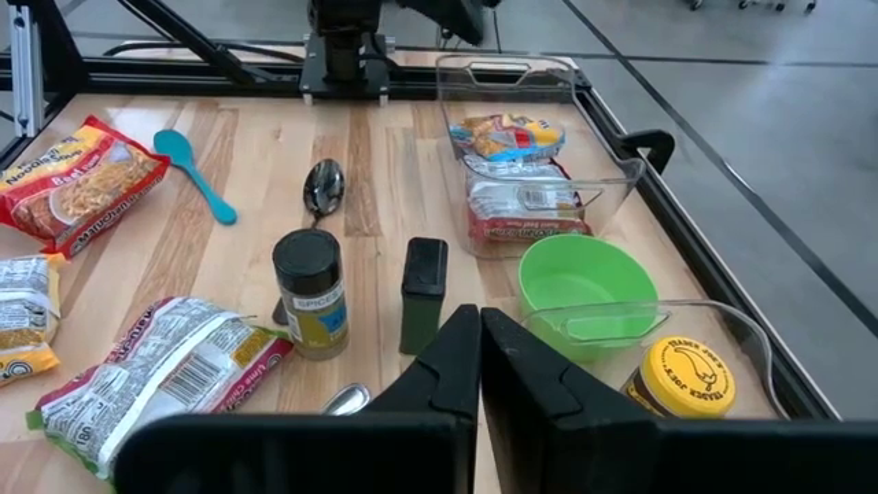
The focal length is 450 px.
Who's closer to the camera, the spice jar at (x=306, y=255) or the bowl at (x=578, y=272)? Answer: The spice jar.
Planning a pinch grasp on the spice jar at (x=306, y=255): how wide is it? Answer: 1.7 inches.
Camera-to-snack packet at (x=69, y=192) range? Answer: 16.0 inches.
